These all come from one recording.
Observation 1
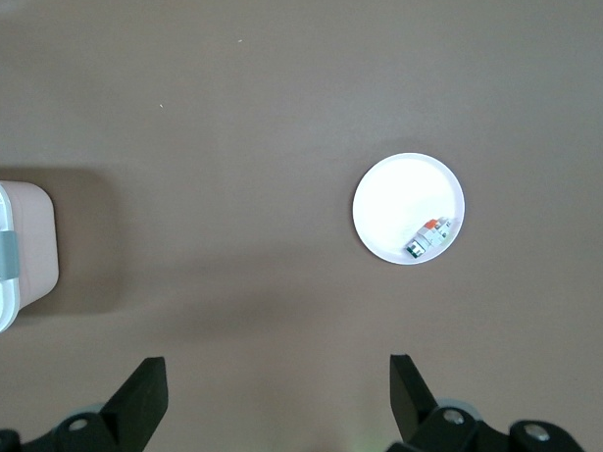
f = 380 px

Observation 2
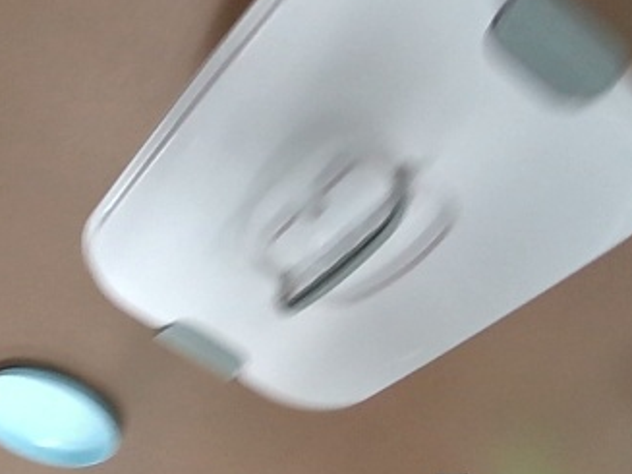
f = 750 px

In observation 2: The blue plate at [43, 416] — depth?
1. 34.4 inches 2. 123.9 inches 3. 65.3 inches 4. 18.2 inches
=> 1
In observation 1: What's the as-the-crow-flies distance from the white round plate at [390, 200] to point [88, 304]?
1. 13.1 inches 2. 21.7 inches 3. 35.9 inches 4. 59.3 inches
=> 2
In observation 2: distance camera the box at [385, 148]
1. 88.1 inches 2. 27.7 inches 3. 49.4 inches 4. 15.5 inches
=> 4
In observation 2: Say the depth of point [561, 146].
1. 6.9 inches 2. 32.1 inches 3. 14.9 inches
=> 3
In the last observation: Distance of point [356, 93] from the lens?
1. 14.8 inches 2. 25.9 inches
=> 1
